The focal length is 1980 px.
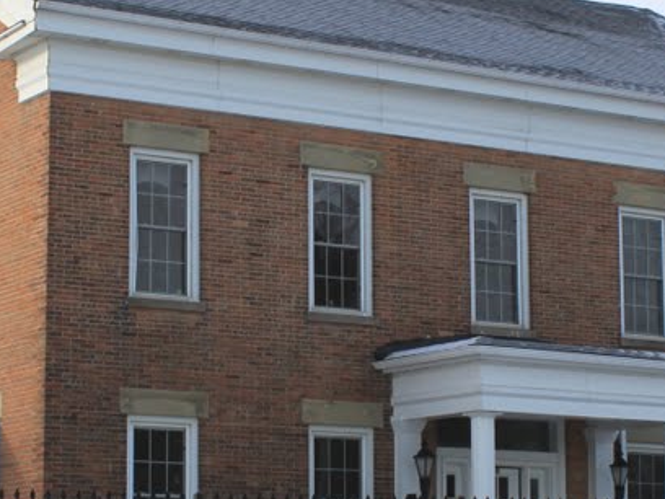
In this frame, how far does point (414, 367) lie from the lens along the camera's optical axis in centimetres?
2523

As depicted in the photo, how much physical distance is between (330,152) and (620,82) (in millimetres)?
5005

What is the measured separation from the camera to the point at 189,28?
79.6 feet

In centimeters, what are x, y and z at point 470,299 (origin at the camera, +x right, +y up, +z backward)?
(186, -67, -2677)

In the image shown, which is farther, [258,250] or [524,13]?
[524,13]

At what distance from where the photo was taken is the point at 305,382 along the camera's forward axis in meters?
25.2

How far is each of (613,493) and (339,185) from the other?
18.8ft

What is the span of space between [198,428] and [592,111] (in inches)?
297

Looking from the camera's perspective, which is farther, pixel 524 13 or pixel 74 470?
pixel 524 13

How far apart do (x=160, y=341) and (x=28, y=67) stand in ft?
12.2

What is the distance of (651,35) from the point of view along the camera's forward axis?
33968 mm

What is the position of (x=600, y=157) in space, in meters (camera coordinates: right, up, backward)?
(3.79, 1.30, -28.14)

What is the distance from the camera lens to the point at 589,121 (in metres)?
28.0

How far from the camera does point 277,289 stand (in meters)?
25.2

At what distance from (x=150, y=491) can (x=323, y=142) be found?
5.13m

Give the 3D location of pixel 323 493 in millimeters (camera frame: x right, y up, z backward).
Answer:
(-116, -3136, -25497)

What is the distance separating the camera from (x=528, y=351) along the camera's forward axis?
967 inches

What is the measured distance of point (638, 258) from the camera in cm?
2861

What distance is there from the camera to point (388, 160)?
26228mm

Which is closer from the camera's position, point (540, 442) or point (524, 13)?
point (540, 442)

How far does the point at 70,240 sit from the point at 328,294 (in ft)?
12.4
